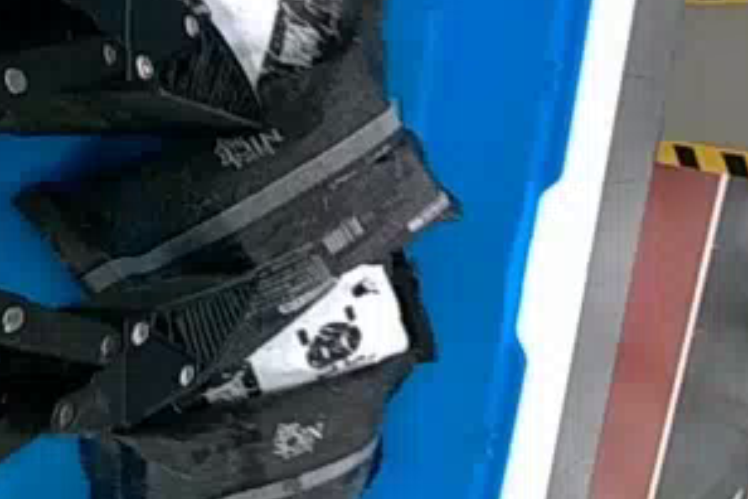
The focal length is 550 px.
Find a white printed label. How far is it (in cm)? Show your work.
Position in the image: (346, 333)
Opposite edges: (249, 362), (397, 303)
Apparent size = √((397 − 249)² + (362 − 303)²) = 159 px
Actual size ≈ 6.6 cm
Distance = focal length × actual size ÷ apparent size = 550 × 6.6 ÷ 159 = 22.8 cm
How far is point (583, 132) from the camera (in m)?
0.400
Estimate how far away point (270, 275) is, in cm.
19.0
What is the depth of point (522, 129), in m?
0.252
